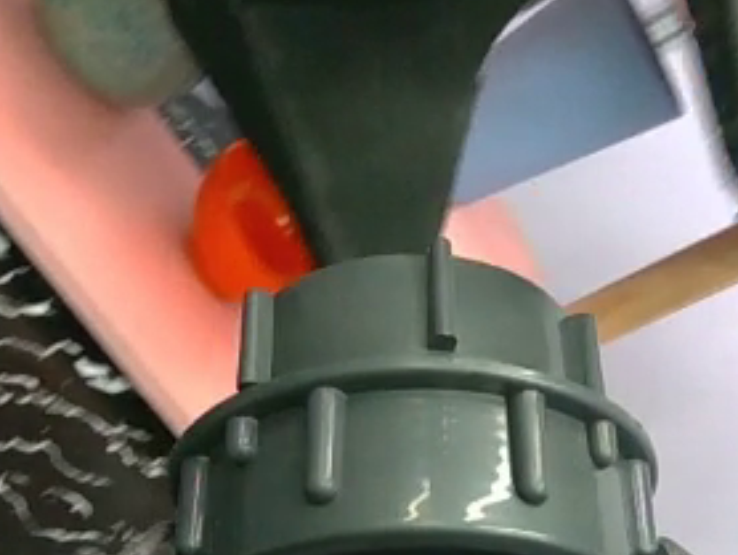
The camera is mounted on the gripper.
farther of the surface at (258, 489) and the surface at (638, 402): the surface at (638, 402)
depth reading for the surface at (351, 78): 19.7 cm
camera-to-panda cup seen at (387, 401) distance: not in view
